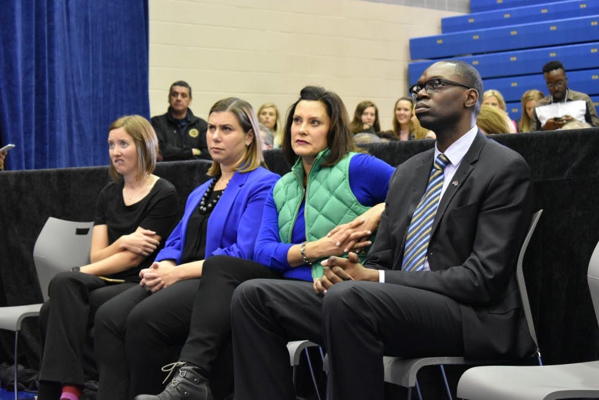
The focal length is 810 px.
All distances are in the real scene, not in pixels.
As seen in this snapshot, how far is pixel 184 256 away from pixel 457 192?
4.28 feet

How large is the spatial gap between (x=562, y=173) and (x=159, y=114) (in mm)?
5618

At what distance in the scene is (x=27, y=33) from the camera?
604cm

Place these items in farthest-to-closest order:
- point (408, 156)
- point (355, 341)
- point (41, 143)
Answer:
point (41, 143) > point (408, 156) > point (355, 341)

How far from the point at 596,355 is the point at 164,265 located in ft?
5.16

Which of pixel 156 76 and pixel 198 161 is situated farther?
pixel 156 76

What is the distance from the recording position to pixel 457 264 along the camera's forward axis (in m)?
2.26

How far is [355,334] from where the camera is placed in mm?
2082

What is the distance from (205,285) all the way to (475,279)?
0.96m

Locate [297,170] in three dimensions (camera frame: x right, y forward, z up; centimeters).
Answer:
(-1, 288, 10)

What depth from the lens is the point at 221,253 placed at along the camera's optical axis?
301 centimetres

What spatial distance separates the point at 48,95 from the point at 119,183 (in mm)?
2814

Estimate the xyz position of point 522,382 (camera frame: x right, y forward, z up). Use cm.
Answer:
(51, 188, -42)

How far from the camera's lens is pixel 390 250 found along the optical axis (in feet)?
8.01

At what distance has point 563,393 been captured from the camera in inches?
71.2

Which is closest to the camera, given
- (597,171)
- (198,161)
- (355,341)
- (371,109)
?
(355,341)

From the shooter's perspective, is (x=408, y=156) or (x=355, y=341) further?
(x=408, y=156)

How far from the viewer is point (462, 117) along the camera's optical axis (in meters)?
2.40

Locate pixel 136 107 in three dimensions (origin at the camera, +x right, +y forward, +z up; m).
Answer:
(-1.40, 6.98, 0.80)

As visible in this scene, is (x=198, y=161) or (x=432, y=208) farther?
(x=198, y=161)

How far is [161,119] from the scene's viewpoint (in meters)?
6.96

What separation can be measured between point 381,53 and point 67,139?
13.9 ft

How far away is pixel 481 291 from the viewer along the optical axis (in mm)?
2154
